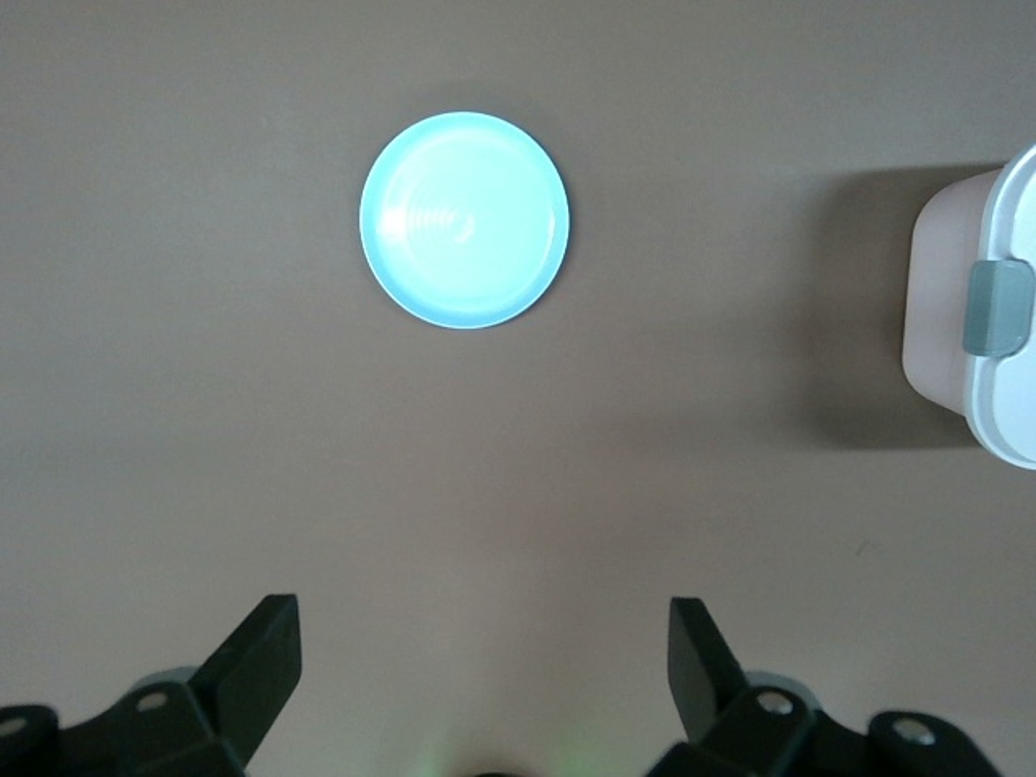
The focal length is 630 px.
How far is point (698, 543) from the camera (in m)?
0.631
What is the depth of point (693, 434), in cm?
60.7
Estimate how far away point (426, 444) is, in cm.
61.7
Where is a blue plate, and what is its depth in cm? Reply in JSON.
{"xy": [462, 203], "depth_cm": 55.8}
